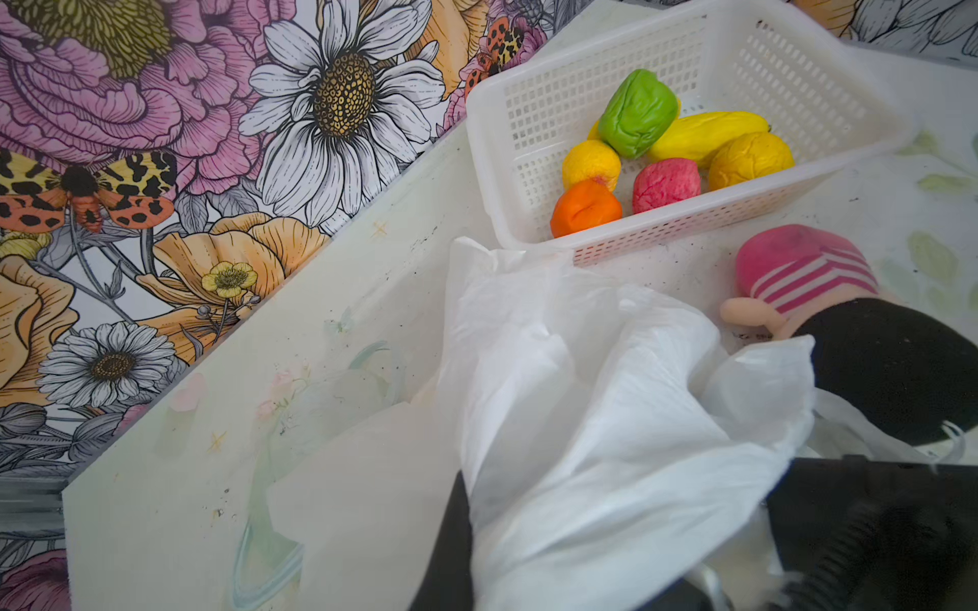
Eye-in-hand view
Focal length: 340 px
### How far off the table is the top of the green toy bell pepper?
roughly 116 mm

